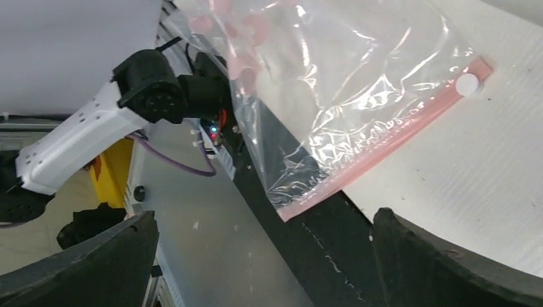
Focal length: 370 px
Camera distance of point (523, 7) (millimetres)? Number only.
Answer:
246
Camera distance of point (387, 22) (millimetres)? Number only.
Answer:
328
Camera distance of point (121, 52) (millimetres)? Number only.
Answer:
773
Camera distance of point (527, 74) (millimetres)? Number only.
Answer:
244
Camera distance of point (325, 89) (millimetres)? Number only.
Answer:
390
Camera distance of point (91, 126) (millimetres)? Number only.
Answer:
494
